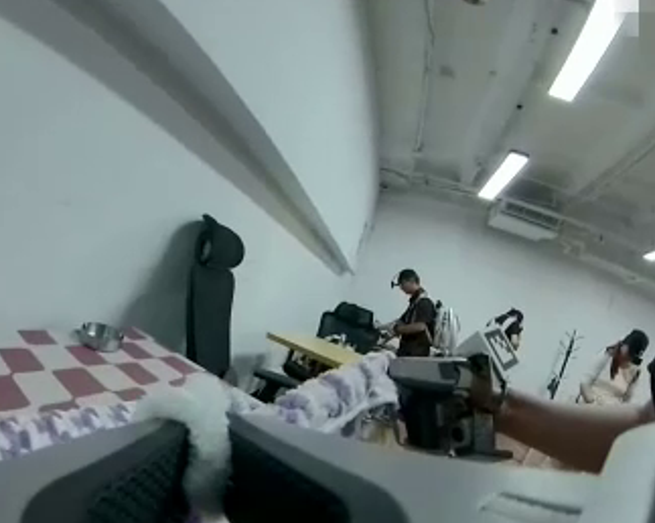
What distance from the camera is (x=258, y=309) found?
1760 millimetres

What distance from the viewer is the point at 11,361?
11.36 inches

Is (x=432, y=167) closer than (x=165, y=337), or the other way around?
(x=165, y=337)

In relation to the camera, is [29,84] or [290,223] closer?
[29,84]

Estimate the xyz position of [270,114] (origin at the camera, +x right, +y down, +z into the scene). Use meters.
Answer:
(-0.162, -0.492, 0.968)

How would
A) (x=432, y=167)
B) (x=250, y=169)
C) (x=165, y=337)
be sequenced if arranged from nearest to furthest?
1. (x=165, y=337)
2. (x=250, y=169)
3. (x=432, y=167)

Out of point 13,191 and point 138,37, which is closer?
point 13,191

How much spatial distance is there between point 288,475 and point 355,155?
270.0 centimetres

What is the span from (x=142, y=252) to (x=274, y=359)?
1868 millimetres

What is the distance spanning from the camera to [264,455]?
0.081 metres

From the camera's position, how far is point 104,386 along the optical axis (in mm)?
391

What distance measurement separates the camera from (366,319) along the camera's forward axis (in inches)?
102.16

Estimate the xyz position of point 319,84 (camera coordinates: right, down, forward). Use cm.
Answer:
(0.9, -83.4, 138.8)

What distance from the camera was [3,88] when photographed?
27.5 cm

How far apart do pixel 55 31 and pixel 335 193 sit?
6.405 feet

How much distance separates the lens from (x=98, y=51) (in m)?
0.439

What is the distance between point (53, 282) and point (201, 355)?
1.547 ft

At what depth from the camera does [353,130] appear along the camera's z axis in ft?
7.617

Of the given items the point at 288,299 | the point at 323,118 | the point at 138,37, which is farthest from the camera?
the point at 288,299

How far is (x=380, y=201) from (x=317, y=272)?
2547 millimetres

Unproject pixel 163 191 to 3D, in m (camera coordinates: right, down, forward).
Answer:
(-0.445, -0.204, 0.759)

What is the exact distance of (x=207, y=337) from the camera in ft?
2.896

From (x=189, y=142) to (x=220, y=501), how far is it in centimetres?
93.0
